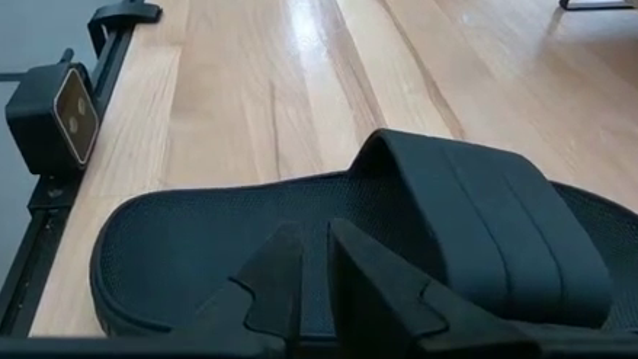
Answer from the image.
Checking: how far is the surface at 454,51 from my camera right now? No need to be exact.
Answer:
About 0.38 m
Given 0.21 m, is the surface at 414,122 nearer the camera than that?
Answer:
No
